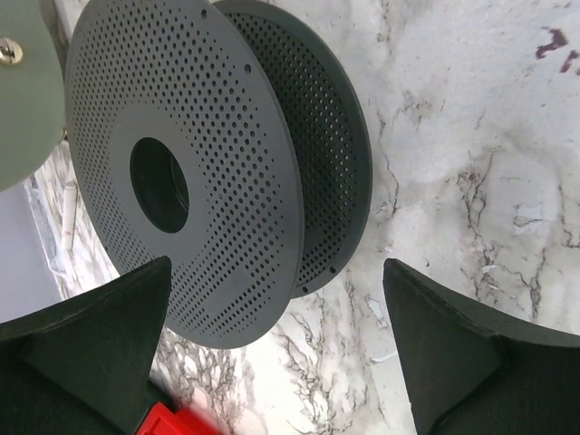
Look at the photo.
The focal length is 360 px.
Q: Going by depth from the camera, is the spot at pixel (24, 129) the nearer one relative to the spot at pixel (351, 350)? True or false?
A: False
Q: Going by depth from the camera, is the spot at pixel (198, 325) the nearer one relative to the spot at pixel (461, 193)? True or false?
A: False
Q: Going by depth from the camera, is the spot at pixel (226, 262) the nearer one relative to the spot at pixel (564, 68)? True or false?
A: False
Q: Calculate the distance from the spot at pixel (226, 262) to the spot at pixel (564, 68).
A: 16.1 cm
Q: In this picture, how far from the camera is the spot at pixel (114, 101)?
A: 19.4 cm
